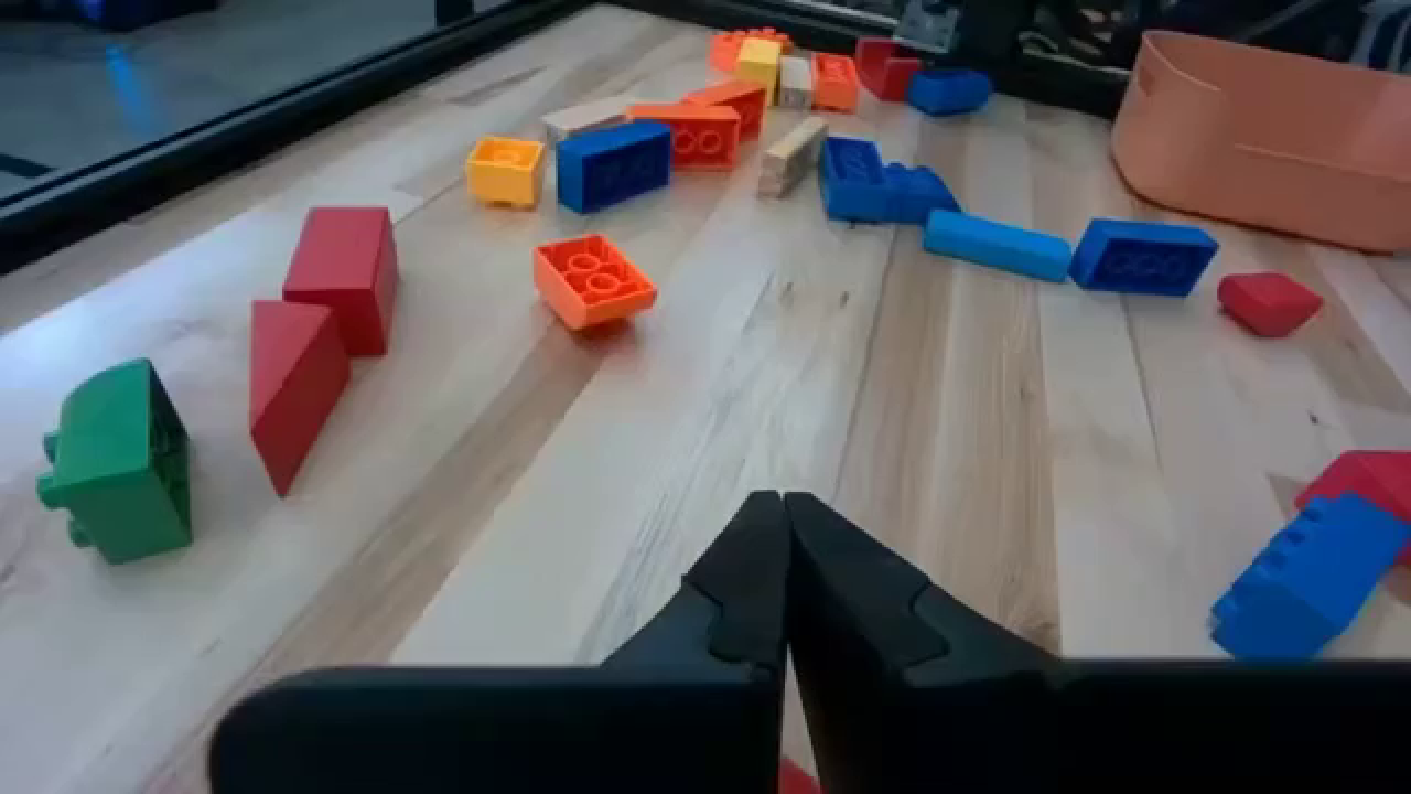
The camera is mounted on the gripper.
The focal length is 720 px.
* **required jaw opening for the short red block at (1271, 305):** 1.6 in
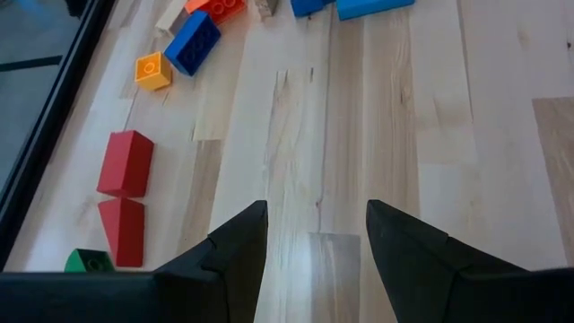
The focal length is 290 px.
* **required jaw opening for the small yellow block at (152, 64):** 1.6 in
